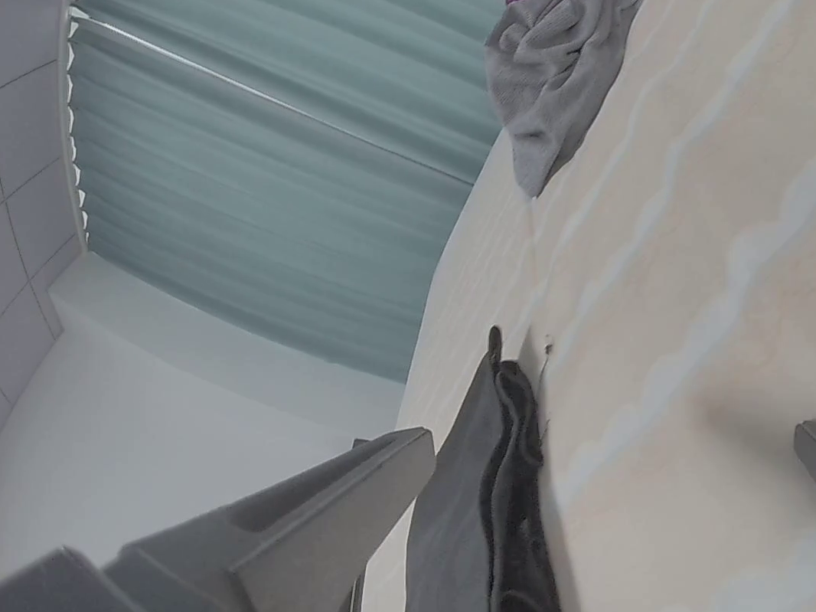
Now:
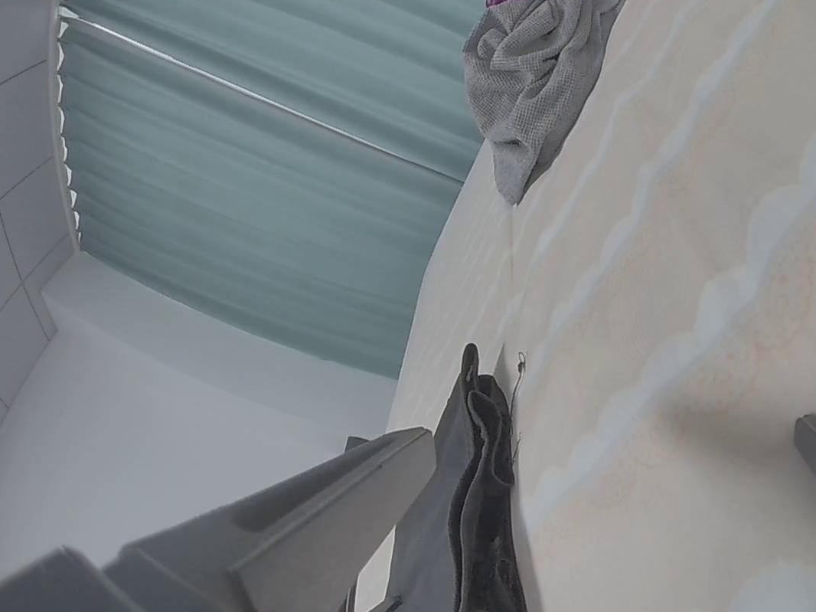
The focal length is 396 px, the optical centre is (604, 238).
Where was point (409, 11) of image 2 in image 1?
[420, 14]
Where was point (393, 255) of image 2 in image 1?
[402, 256]
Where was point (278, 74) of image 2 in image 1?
[289, 75]
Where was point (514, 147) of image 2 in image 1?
[535, 139]
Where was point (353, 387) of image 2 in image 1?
[360, 389]
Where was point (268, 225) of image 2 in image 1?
[277, 225]
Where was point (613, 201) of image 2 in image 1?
[644, 180]
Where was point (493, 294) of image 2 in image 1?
[513, 284]
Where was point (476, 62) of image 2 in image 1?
[499, 55]
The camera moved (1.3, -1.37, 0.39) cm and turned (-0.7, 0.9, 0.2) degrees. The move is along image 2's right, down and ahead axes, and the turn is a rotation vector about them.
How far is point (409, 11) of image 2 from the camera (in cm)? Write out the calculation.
Same point in image 1: (420, 14)
Lens distortion: too large to triangulate
Estimated depth ~ 128.8 cm
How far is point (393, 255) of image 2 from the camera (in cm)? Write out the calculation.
Same point in image 1: (402, 256)
Lens distortion: too large to triangulate
Estimated depth ~ 189.6 cm
